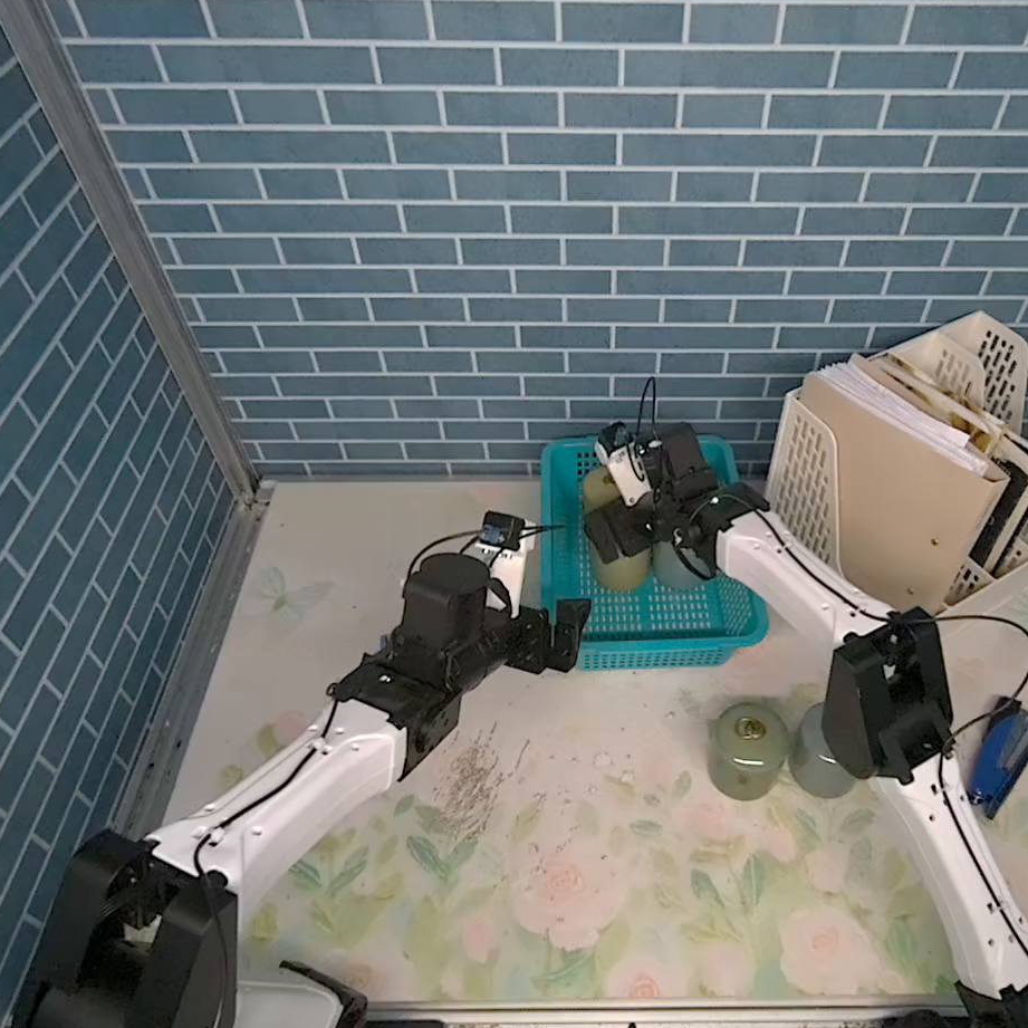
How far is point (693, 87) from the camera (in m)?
0.848
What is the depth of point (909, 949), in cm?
82.6
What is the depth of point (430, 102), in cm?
86.1
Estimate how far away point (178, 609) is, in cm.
108.8
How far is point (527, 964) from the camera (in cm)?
81.5
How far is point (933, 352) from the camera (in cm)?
104.8
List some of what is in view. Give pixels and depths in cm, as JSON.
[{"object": "green canister", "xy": [747, 743], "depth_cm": 87.3}, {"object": "beige folder", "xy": [914, 512], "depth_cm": 84.0}, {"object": "white perforated file holder", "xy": [985, 357], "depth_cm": 108.2}, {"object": "stack of papers and booklets", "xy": [910, 404], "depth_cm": 88.6}, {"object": "blue stapler", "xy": [1015, 732], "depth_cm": 95.4}]
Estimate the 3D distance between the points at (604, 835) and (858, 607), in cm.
39.8
